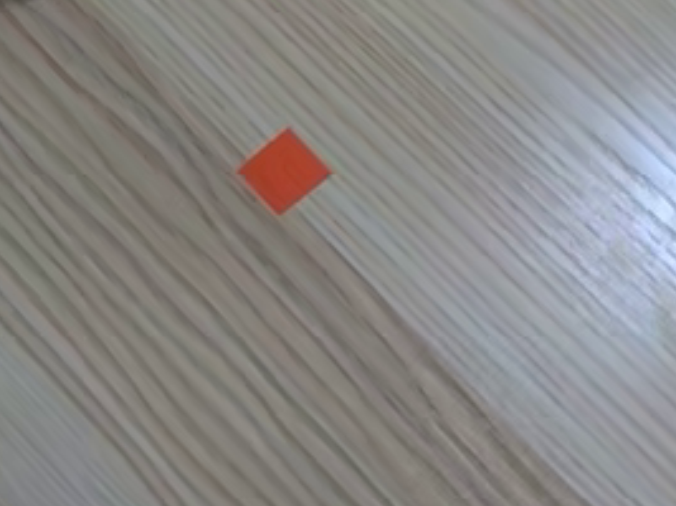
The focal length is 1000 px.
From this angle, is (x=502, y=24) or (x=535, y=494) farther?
(x=502, y=24)

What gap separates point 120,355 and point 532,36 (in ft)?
0.501

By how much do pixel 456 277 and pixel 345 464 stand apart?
0.060 meters

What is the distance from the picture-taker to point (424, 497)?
0.277m

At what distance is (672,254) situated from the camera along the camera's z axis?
0.287 metres

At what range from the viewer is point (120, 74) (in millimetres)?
297

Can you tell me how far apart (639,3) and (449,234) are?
0.096m

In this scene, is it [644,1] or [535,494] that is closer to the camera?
[535,494]

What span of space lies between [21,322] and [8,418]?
0.084ft

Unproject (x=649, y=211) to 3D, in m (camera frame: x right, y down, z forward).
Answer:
(0.092, -0.012, 0.289)

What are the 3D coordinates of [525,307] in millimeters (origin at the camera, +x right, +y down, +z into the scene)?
(54, 15, 285)

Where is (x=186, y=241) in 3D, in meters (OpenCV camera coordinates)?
(-0.043, -0.004, 0.289)

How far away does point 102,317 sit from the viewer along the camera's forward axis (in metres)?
0.286

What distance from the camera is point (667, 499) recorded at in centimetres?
27.6

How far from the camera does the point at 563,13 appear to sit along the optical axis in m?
0.299

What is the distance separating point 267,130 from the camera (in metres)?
0.294

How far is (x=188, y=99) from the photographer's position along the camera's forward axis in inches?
11.63

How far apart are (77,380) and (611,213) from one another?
15.8cm

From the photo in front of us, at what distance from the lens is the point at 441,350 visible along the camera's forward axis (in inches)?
11.16
